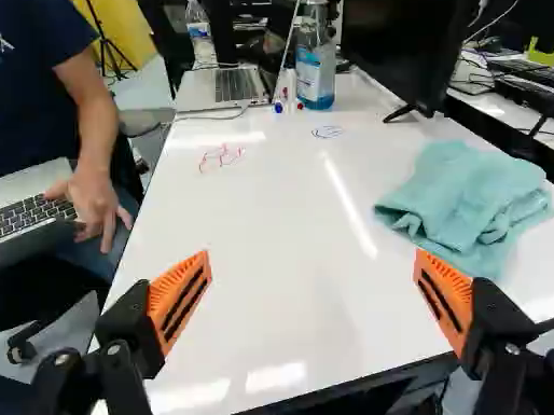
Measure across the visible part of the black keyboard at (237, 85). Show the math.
True size: about 10.6 cm
Endpoints: (216, 85), (254, 85)
Apparent size = 254 - 216 = 38 px
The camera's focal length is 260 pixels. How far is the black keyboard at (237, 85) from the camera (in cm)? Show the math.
Distance = focal length * true size / apparent size = 260 * 10.6 / 38 = 72.5 cm
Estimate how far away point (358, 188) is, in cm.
37.7
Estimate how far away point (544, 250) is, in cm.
29.0
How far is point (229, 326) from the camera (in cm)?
22.4
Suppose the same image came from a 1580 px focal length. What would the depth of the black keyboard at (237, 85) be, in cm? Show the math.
Distance = focal length * true size / apparent size = 1580 * 10.6 / 38 = 440.7 cm
